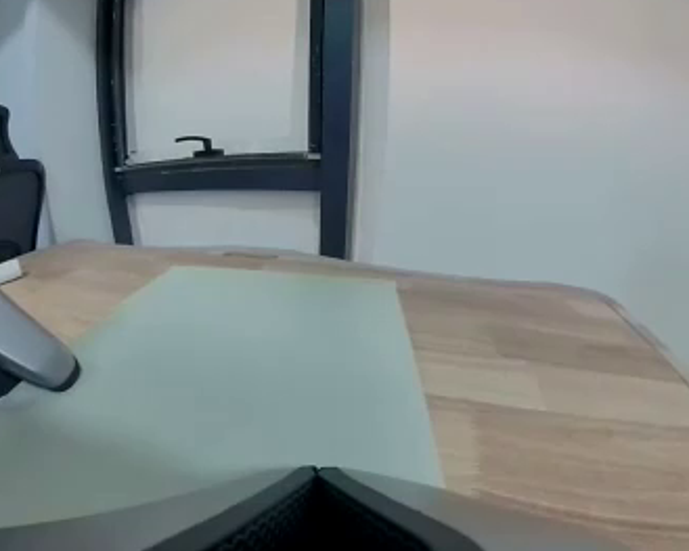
Query: Report the depth value at pixel [610, 327]. (in centimeters) Just the number.
Result: 35.7
Query: Estimate the distance between the camera and pixel [319, 158]. (in centimeters) Just the number.
Result: 76.3
Query: Find the distance between pixel [505, 428] and the camera. (in centimeters) Just the number.
Result: 21.0
